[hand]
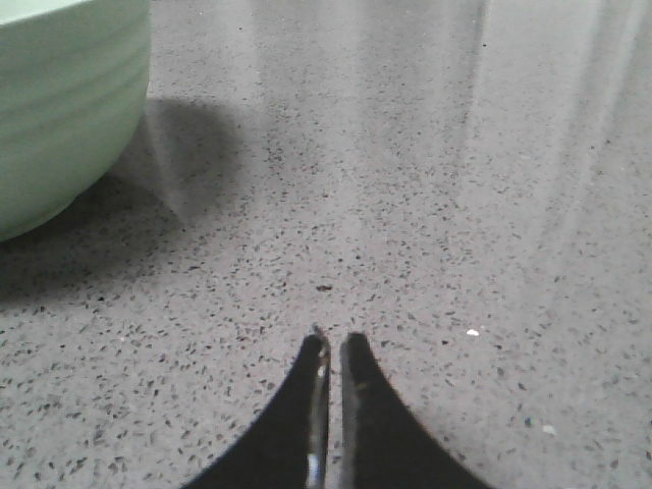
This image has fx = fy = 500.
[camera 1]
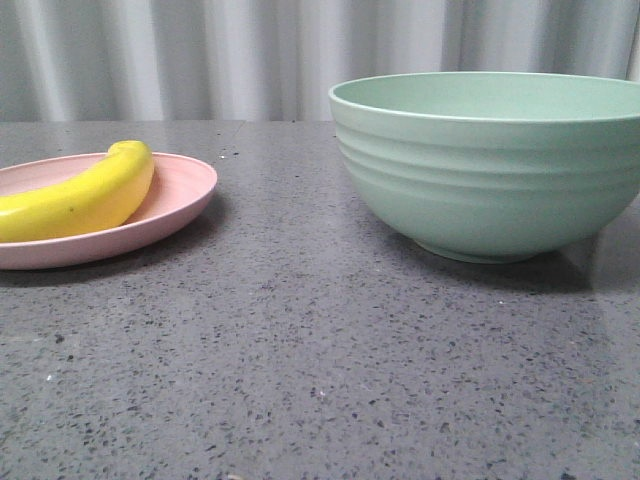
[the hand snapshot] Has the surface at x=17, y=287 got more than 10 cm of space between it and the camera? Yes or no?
Yes.
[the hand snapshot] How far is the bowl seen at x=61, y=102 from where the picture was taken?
17.2 cm.
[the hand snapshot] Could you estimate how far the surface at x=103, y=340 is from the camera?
17.5 cm.
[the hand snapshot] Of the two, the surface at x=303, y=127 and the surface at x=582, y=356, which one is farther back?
The surface at x=303, y=127.
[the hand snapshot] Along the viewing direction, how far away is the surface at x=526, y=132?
29.4 cm.
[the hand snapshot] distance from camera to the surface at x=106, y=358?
16.9 cm.
